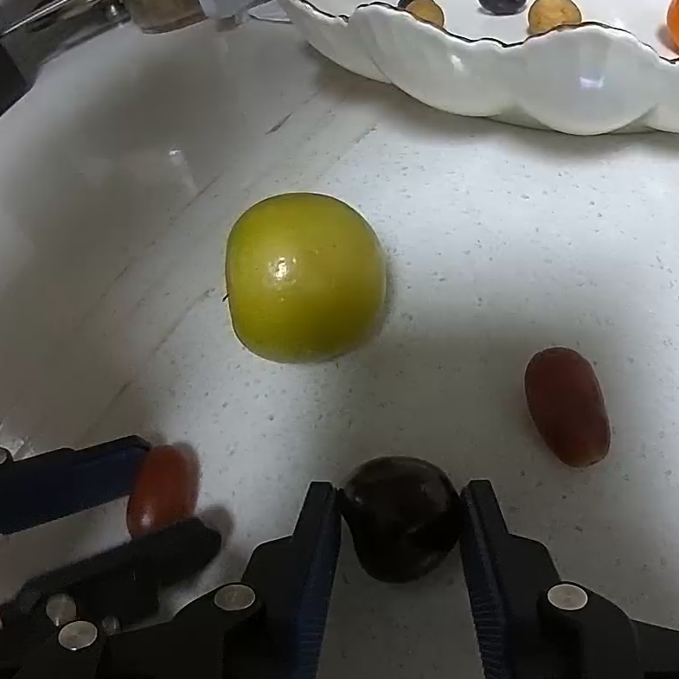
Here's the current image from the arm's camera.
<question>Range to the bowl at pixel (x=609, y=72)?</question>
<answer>Around 129 mm.</answer>
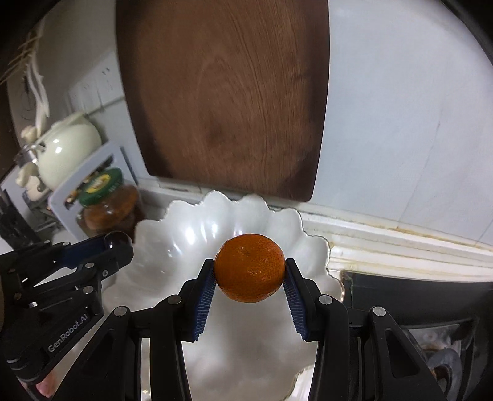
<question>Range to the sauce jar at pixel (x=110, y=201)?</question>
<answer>Around 209 mm.</answer>
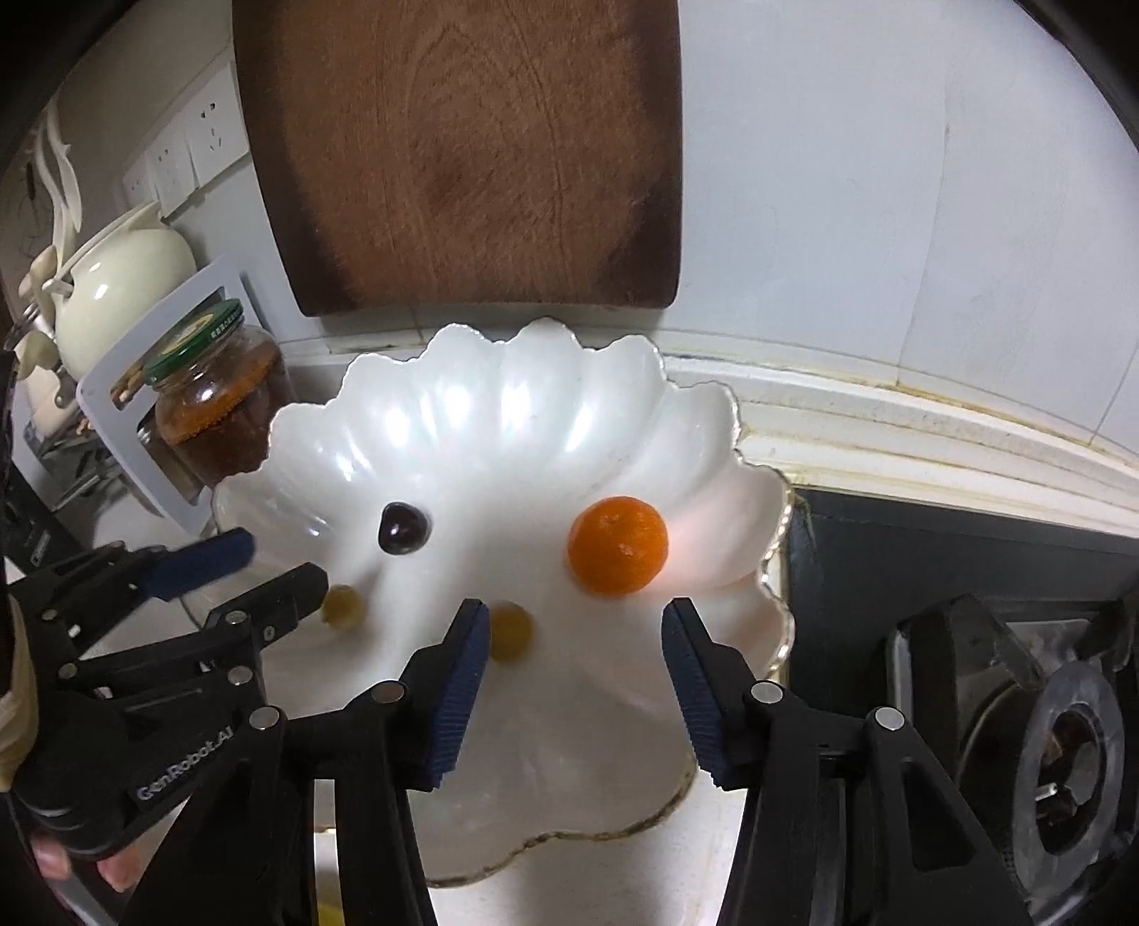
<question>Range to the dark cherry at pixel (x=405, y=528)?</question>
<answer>Around 216 mm.</answer>
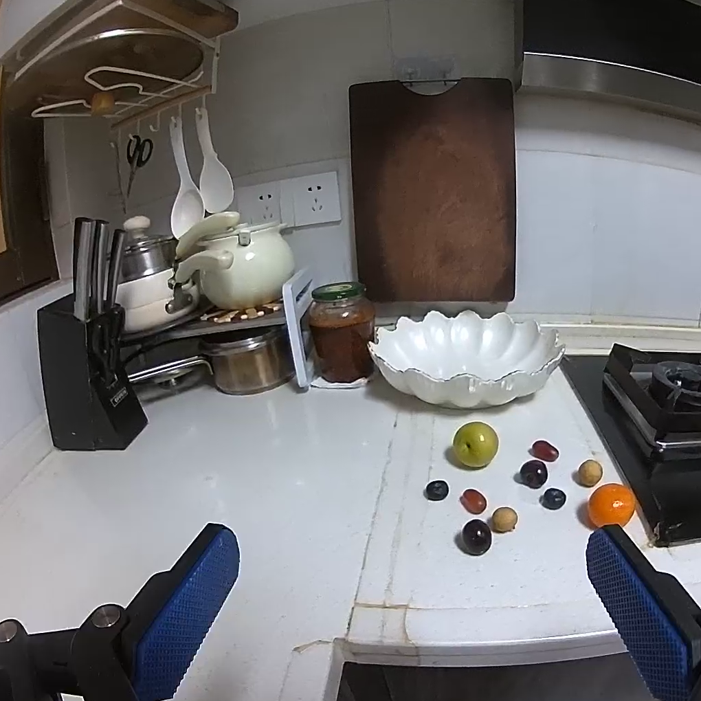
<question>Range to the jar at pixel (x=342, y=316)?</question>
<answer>Around 606 mm.</answer>
